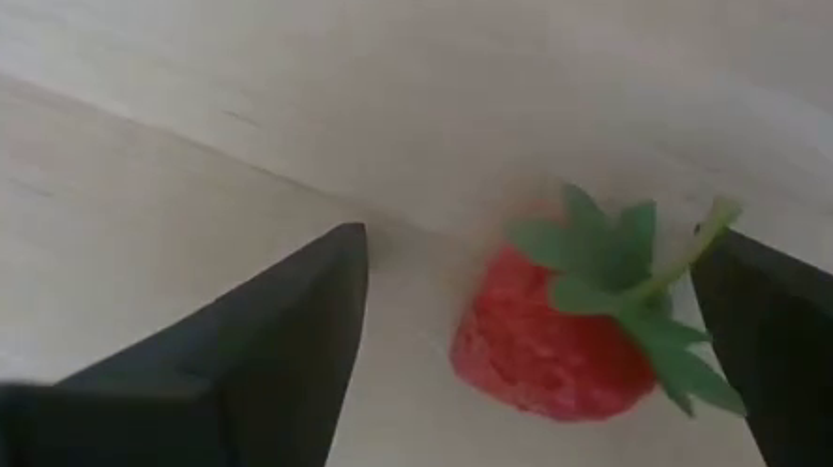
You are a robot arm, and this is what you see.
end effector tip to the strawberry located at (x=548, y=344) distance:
15 millimetres
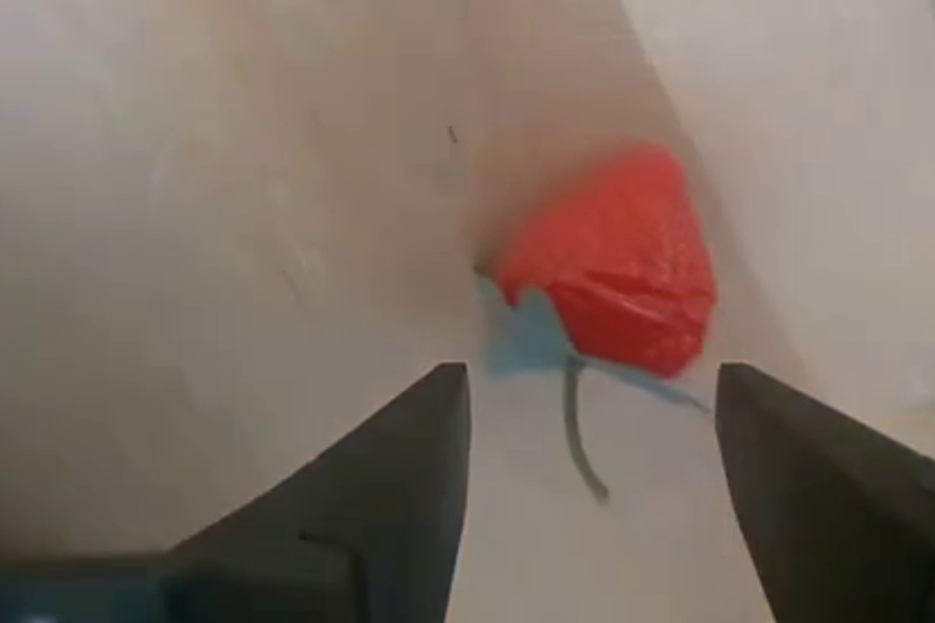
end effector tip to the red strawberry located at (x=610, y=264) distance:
21 millimetres
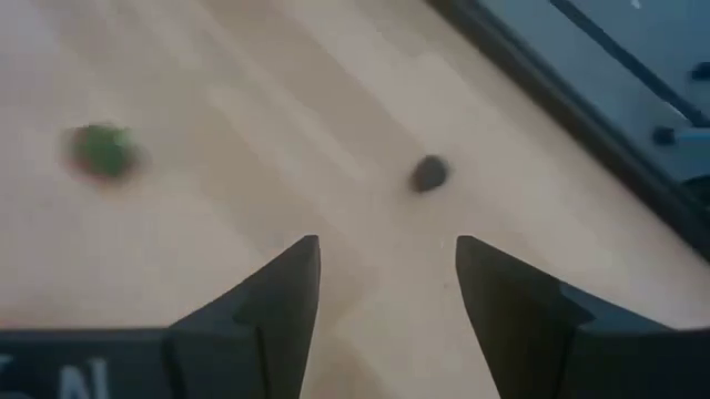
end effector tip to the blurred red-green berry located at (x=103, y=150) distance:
196 millimetres
